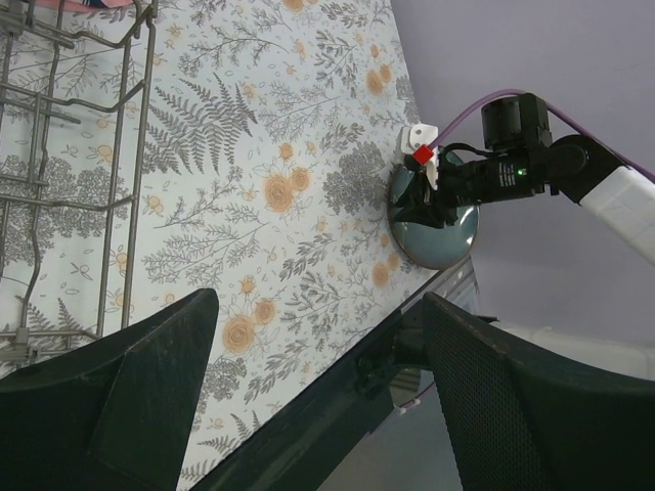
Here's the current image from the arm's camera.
between the point at (197, 253) and the point at (423, 279) which is further from camera
Reply in plain English.
Answer: Of the point at (197, 253) and the point at (423, 279), the more remote from the camera is the point at (423, 279).
The point at (400, 136) is further than the point at (442, 371) by how much? Round it. Reply in plain English.
Answer: The camera's distance to the point at (400, 136) is greater than its distance to the point at (442, 371) by 36 cm.
Say how far the point at (197, 253) is from the point at (287, 295). Round it. Reply in plain English.
Answer: The distance separating the point at (197, 253) and the point at (287, 295) is roughly 13 cm.
If you stretched a string from the point at (423, 279) straight to the point at (540, 181), how long would it be? Round it. Reply in plain English.
Answer: A straight line from the point at (423, 279) to the point at (540, 181) would be 29 cm long.
I want the depth gap: how far behind the point at (47, 308) is the point at (287, 295)? Round it. Reply in plain English.
Answer: Relative to the point at (47, 308), the point at (287, 295) is further back by 17 cm.
